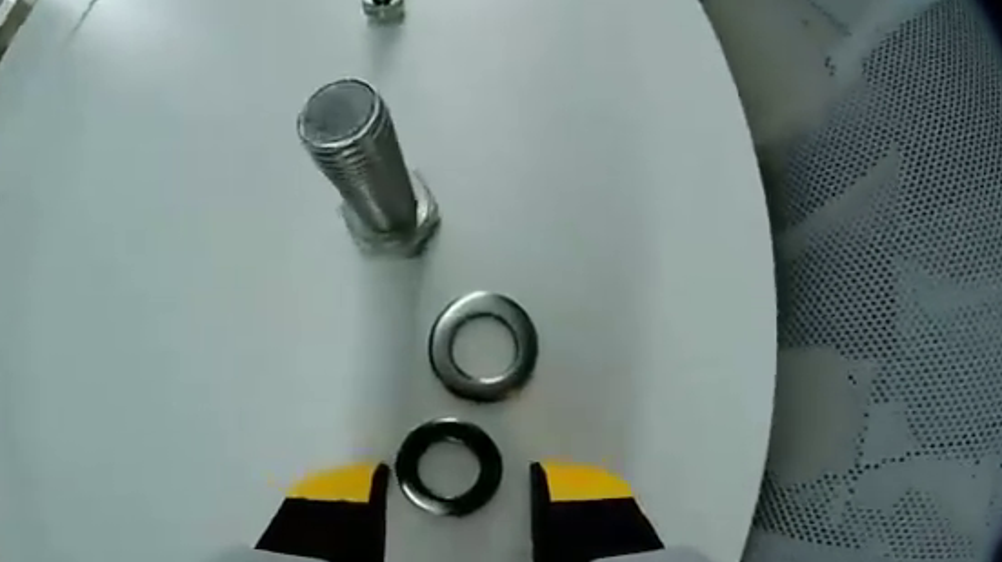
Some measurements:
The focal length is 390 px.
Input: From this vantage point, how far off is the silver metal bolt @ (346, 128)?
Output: Looks like 2.8 inches.
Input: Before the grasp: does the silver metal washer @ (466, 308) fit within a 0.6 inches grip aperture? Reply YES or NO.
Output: NO
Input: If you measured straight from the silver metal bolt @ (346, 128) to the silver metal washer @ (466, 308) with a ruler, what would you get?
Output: Roughly 3.1 inches.
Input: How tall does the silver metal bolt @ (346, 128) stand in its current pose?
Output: Its top is 2.8 inches up.
